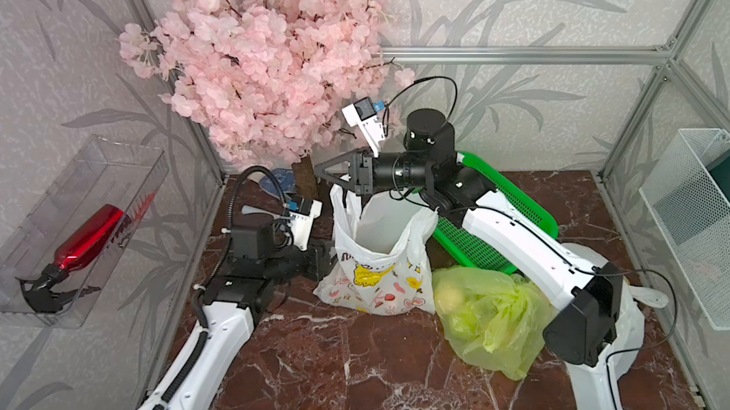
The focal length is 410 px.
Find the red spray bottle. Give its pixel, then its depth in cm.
(85, 244), 64.3 cm
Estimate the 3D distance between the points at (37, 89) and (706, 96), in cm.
125.3
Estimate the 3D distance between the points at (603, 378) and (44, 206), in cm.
90.2
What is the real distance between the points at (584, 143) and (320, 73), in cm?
84.0
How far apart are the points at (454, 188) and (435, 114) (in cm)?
11.2
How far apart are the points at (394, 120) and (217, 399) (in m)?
0.681
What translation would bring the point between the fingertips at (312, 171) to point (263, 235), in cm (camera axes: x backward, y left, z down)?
3.2, 6.9, 10.2
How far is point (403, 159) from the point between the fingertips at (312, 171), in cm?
15.1
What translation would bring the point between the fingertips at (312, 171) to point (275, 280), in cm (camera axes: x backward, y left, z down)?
-0.6, 6.1, 17.9
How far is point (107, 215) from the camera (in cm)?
67.0
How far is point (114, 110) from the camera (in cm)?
83.1
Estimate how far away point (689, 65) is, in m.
0.935
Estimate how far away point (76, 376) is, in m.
0.732
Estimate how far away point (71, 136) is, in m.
0.721
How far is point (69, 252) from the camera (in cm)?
62.5
